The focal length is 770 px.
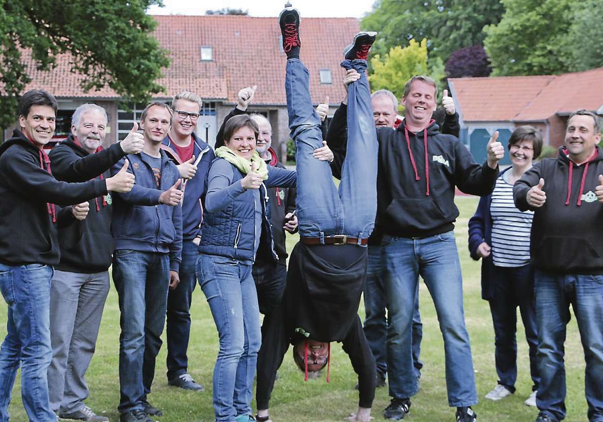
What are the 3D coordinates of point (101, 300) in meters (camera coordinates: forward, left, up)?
(5.78, 1.51, -0.67)

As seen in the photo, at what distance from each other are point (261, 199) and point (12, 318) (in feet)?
6.09

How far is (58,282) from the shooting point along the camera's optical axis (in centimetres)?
542

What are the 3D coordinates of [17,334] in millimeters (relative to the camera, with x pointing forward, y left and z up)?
(5001, 1846, -805)

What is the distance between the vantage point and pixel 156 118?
225 inches

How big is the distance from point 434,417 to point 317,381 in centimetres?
137

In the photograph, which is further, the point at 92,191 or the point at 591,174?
the point at 591,174

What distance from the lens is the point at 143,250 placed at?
5.60 meters

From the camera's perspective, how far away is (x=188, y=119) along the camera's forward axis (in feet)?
21.5

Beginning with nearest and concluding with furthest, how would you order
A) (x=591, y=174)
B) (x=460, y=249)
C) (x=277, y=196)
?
(x=591, y=174) → (x=277, y=196) → (x=460, y=249)

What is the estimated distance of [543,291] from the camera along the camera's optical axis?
18.8 ft

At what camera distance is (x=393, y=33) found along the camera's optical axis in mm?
66457

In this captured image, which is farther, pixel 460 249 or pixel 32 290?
pixel 460 249

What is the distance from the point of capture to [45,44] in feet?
99.6

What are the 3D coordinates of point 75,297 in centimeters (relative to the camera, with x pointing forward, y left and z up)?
(552, 162, -62)

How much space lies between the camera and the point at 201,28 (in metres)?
50.0

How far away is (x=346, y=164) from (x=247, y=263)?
1.00 m

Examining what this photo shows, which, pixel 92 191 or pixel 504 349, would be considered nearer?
pixel 92 191

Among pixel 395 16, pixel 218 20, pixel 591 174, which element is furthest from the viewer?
pixel 395 16

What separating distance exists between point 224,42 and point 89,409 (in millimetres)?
45276

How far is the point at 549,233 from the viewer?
562cm

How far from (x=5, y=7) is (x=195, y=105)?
25951 mm

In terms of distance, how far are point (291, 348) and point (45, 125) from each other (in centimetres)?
429
